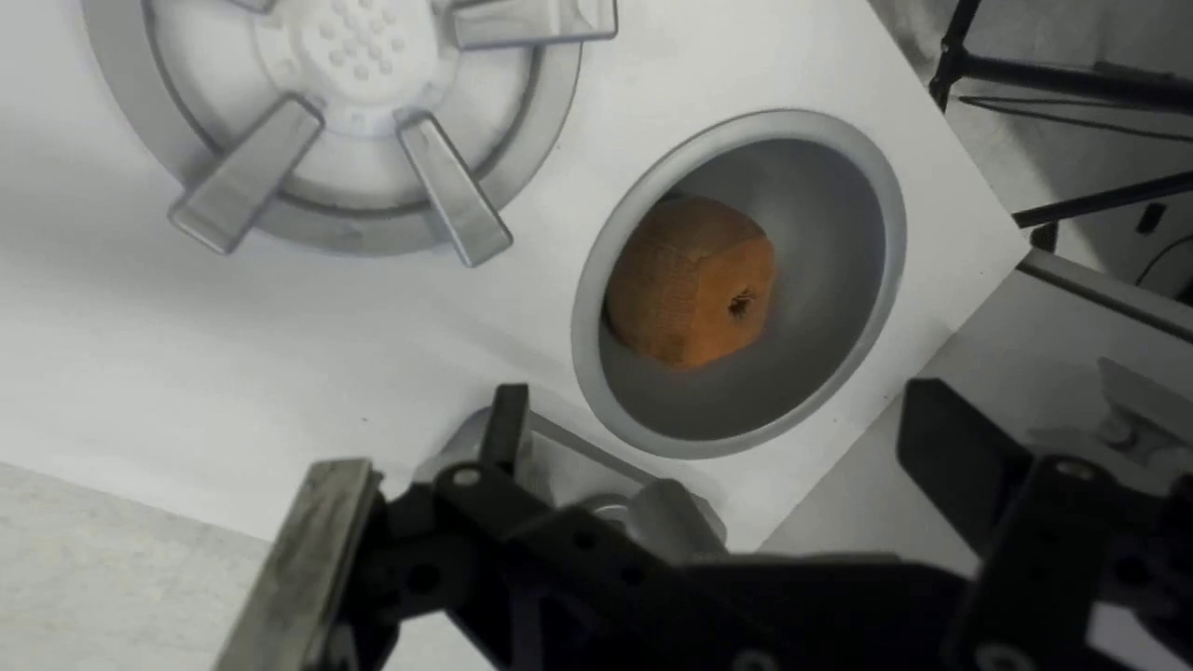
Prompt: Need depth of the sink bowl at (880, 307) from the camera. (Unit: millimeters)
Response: About 344 mm from the camera.

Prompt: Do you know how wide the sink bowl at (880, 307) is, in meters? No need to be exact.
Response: I'd say 0.18 m.

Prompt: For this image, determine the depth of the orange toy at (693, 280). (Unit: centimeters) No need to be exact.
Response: 30 cm or so.

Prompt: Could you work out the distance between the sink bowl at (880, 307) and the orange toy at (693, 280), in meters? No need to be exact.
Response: That's roughly 0.11 m.

